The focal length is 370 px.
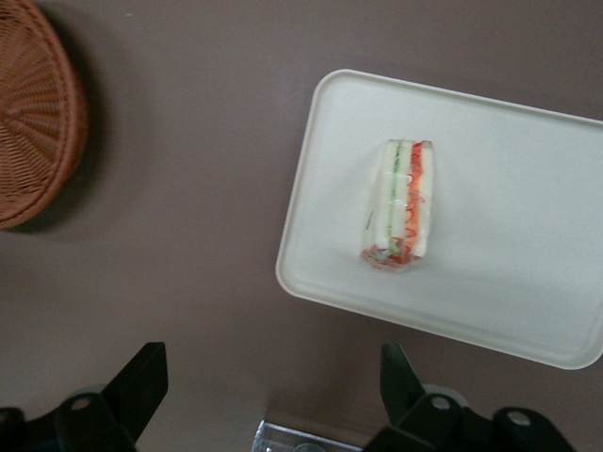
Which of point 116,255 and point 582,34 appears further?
point 116,255

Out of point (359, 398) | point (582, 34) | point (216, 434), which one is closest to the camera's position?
point (582, 34)

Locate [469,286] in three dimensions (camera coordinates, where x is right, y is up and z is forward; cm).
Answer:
(19.0, -6.4, 41.8)

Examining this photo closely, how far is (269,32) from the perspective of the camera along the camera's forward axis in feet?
1.336

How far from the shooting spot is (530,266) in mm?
404

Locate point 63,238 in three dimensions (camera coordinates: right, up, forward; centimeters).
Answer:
(-32.7, -1.1, 49.4)

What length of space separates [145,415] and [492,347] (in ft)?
1.348

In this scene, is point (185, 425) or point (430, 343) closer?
point (430, 343)

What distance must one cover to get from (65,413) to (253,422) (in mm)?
450

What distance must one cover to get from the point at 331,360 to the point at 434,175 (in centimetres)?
25.8

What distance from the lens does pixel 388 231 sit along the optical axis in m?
0.327

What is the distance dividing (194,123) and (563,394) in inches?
21.15

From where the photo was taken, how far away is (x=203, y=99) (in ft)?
1.415

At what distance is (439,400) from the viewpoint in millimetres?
103

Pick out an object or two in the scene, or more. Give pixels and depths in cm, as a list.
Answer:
- cream tray (528, 265): 40.4 cm
- sandwich (404, 203): 34.2 cm
- reddish-brown basket (28, 123): 45.5 cm

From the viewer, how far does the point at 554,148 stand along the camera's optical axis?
38.0 cm

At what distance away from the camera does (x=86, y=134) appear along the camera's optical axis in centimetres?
43.7

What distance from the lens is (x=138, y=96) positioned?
17.41 inches
